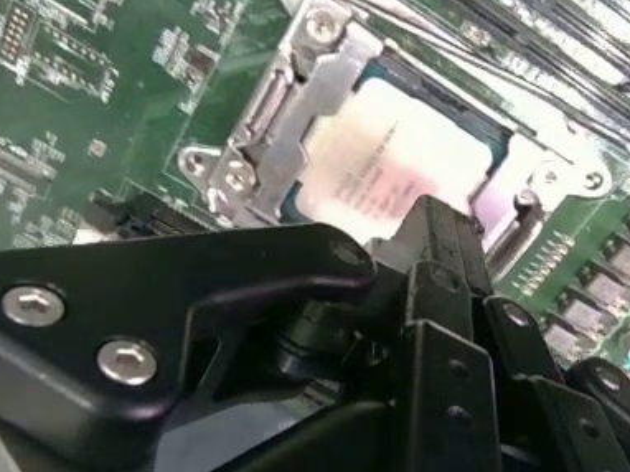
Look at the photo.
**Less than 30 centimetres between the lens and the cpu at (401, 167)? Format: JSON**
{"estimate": true}

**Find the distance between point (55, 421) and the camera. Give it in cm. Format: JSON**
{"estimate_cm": 7.0}

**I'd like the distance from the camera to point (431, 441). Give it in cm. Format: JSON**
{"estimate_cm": 7.5}

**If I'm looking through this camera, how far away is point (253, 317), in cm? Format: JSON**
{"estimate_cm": 9.9}

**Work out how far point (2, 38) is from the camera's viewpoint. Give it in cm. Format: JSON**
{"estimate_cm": 18.4}

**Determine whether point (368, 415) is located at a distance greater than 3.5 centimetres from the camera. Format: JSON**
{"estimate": true}

